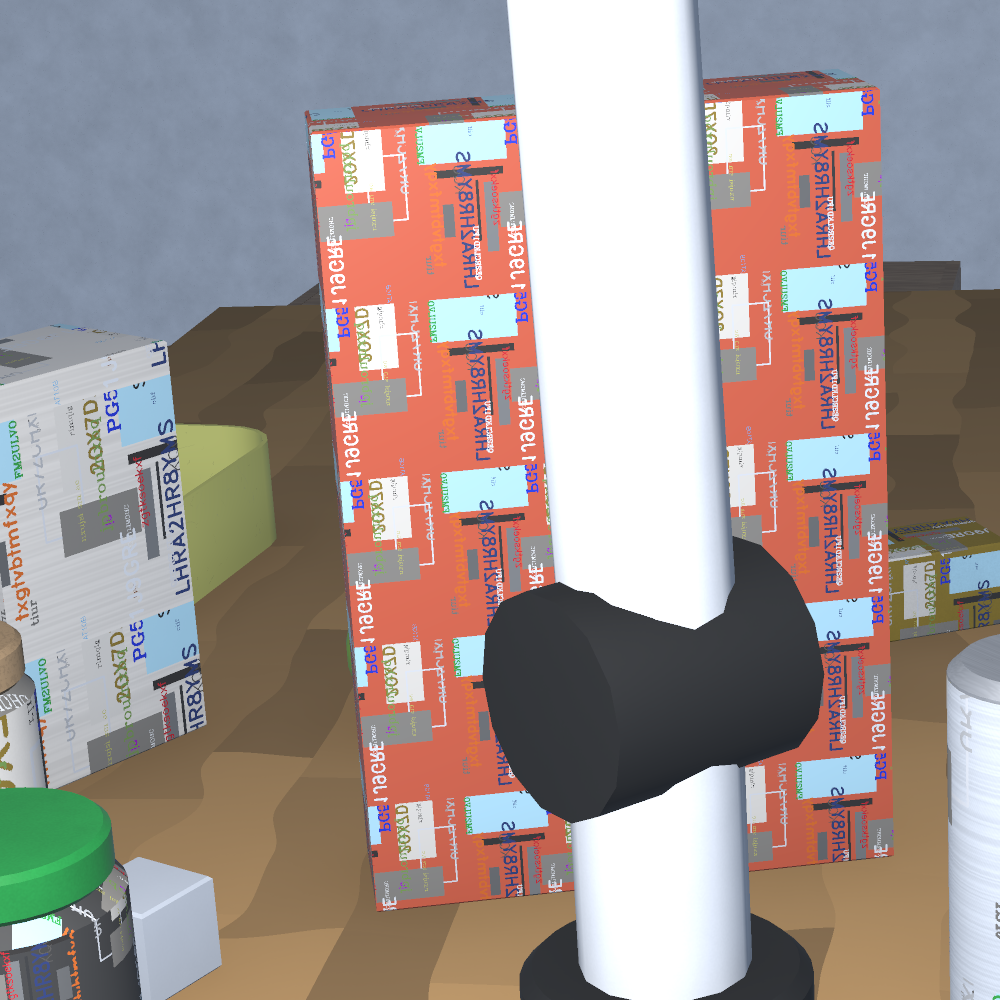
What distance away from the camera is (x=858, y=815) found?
0.886 m

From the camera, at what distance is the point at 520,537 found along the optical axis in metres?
0.842

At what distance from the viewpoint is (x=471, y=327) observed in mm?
820

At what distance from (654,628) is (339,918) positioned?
235 mm

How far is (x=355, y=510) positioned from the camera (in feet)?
2.733

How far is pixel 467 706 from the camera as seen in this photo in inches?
33.76

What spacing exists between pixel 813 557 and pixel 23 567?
0.317 meters

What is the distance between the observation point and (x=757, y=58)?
11.742ft

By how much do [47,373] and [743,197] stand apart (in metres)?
0.301

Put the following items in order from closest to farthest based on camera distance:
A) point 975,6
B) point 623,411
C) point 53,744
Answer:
point 623,411, point 53,744, point 975,6

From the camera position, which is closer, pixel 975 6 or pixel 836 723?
pixel 836 723

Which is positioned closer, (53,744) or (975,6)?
(53,744)

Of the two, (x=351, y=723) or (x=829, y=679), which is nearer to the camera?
(x=829, y=679)

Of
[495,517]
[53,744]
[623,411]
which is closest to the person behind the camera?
[623,411]

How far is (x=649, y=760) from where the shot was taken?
2.264ft

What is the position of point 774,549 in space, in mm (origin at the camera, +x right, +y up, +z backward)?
(95, -17, -854)

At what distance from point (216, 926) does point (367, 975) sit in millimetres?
54

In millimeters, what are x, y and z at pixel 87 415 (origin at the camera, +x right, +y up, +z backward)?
(-164, 34, -983)

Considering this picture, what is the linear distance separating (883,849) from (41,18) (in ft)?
10.396

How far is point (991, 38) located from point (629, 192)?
296.0 cm

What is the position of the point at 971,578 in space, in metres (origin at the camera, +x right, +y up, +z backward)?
(0.211, -0.035, -1.104)

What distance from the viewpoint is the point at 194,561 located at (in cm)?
121.1

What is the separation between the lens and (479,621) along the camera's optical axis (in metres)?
0.849
